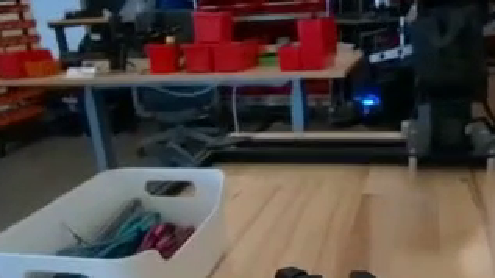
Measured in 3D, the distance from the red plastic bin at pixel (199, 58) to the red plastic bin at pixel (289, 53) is 42.0 cm.
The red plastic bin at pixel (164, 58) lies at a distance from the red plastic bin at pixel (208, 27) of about 26.9 cm.
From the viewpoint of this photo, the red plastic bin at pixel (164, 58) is 232.0 cm away.
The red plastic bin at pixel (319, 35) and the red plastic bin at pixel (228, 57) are 41.7 cm apart.
